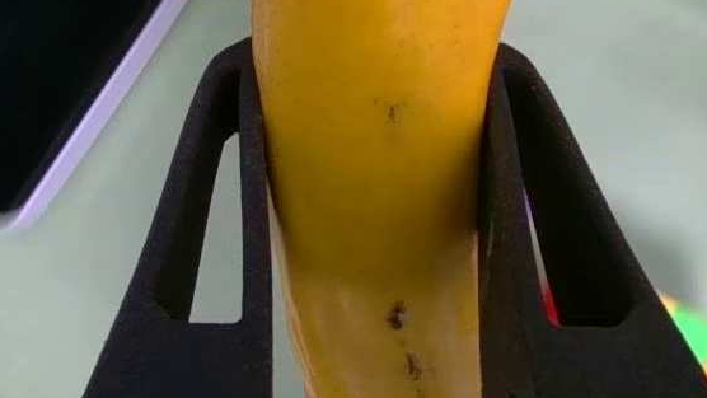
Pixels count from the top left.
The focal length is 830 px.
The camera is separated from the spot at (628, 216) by 313 mm.
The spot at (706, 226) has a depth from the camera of 314 mm.
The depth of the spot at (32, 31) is 272 mm.
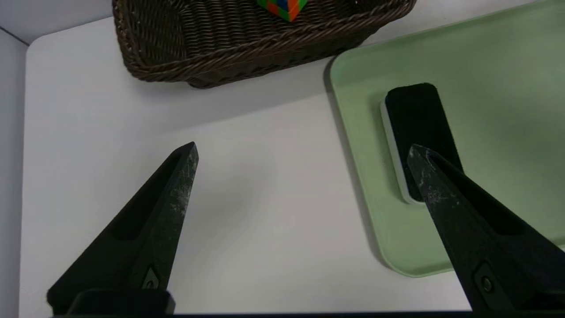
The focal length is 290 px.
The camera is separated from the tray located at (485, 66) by 335 mm.
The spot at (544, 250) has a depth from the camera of 71 mm.
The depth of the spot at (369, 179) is 320 mm.
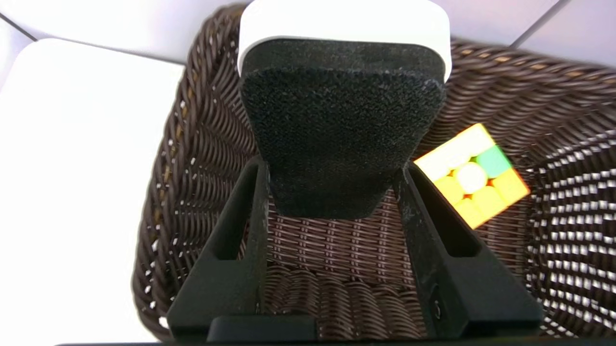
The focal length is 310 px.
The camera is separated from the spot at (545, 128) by 223 mm.
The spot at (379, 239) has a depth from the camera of 253 mm.
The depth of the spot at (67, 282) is 256 mm.
